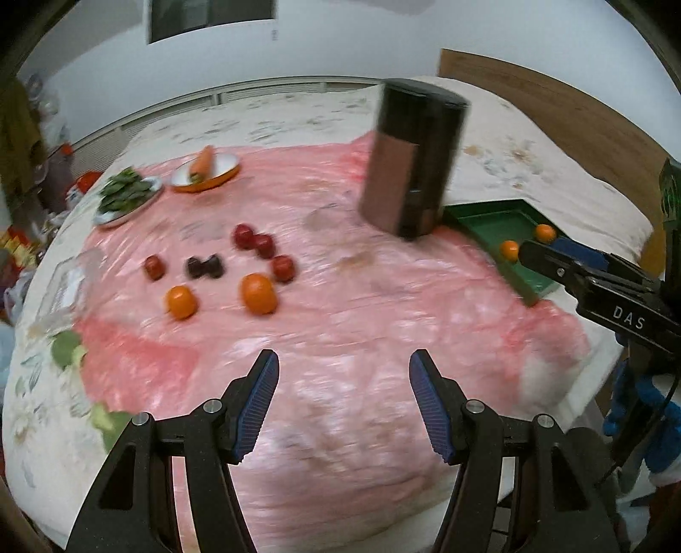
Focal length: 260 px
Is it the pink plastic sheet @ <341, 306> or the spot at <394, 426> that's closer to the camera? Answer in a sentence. Looking at the pink plastic sheet @ <341, 306> and the spot at <394, 426>, what sits nearer the lens is the spot at <394, 426>.
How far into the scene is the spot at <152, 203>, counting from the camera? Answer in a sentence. In camera coordinates, the spot at <152, 203> has a depth of 411 mm.
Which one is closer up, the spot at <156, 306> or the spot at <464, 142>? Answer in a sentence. Between the spot at <156, 306> and the spot at <464, 142>, the one that comes first in depth is the spot at <156, 306>.
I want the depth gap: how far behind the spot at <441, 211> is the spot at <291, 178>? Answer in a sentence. The depth gap between the spot at <441, 211> and the farther spot at <291, 178> is 65 mm.
